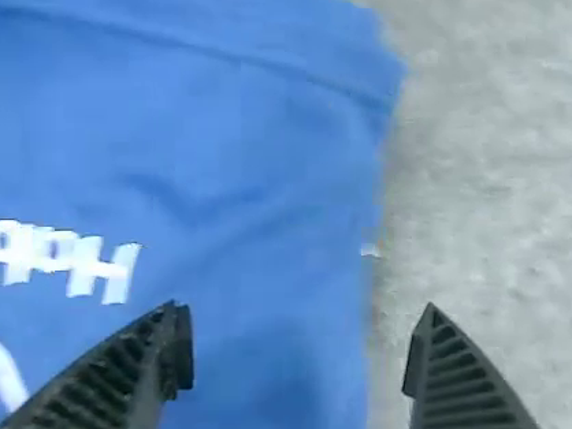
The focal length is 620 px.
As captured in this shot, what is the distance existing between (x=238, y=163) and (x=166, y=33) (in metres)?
0.049

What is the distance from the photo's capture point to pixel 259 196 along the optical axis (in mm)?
217

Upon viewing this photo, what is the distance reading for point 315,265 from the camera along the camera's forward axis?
0.222 metres

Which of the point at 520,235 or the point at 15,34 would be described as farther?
the point at 520,235

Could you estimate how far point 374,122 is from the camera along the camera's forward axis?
0.230 metres

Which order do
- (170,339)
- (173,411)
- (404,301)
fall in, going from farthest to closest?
(404,301) → (173,411) → (170,339)

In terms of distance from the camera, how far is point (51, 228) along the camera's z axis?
0.206 meters

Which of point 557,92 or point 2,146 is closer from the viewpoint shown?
point 2,146

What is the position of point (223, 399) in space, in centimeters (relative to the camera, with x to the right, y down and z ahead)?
(-2.2, 6.6, 21.6)

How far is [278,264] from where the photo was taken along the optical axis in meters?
0.219

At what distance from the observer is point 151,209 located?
0.696 feet

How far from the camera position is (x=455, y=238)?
32.2 centimetres

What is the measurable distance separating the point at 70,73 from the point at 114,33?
1.9 centimetres

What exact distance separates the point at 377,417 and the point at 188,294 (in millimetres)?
143

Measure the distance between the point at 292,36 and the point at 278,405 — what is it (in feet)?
0.421

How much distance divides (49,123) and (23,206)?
3.0 cm

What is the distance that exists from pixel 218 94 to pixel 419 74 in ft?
0.449

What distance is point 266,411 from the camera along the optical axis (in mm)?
217

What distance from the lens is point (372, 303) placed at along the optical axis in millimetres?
306

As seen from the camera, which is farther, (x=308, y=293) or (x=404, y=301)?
(x=404, y=301)

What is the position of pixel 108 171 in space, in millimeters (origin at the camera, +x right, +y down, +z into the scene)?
(-60, -15, 208)

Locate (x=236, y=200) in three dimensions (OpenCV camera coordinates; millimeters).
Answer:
(-17, -5, 215)

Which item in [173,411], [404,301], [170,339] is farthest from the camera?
[404,301]
